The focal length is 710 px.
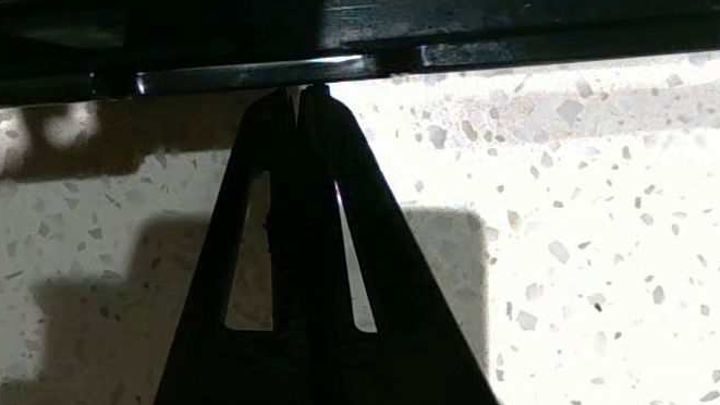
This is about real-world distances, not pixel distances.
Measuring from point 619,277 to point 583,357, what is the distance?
20 millimetres

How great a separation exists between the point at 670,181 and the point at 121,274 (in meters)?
0.126

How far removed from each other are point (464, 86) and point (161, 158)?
70mm

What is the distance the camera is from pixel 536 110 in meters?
0.165

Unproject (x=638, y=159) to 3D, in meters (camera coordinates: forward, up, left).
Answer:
(0.170, 0.010, -0.061)

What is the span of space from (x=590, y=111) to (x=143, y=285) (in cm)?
10.8

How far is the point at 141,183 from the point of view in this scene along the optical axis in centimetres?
15.3

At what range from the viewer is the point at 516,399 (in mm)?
171

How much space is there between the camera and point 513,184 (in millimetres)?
166

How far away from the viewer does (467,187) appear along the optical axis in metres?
0.165

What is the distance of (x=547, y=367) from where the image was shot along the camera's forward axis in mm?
172

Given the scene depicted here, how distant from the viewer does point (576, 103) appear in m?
0.167

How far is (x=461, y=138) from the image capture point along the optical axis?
0.163 meters

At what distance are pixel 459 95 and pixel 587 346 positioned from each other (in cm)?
6.4

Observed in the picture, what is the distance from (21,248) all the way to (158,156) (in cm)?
3.8

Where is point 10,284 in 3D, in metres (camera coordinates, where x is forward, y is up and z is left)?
(0.151, -0.019, 0.080)

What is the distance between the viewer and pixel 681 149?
6.75 inches

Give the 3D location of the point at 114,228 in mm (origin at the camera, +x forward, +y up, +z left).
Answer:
(153, -6, 56)
